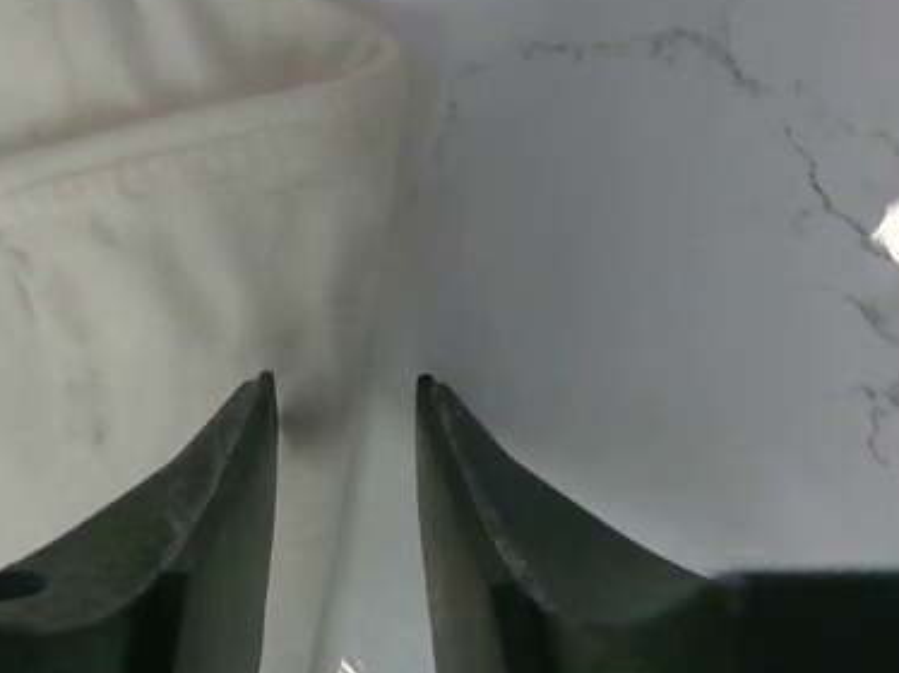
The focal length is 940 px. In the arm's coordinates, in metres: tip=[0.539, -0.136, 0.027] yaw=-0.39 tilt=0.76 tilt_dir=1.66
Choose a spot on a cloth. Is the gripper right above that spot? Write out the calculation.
Cloth: pixel (32, 174)
Spot straight below the gripper: (361, 391)
Offset right in the image ≈ -0.058 m
Offset up in the image ≈ 0.035 m
Image right, in the arm's axes = (cos(yaw), sin(yaw)) = (cos(-0.39), sin(-0.39)) = (0.925, -0.380)
Image up, in the arm's axes = (-sin(yaw), cos(yaw)) = (0.380, 0.925)
Move = offset right × image right + offset up × image up = -0.058 × (0.925, -0.380) + 0.035 × (0.380, 0.925) = (-0.040, 0.054) m
Goal = tip + move = (0.539, -0.136) + (-0.040, 0.054) = (0.499, -0.082) m
Length of the move = √((-0.040)² + 0.054²) = 0.067 m
Lined up (within 0.02 m)? 0.067 ≥ 0.02, so no
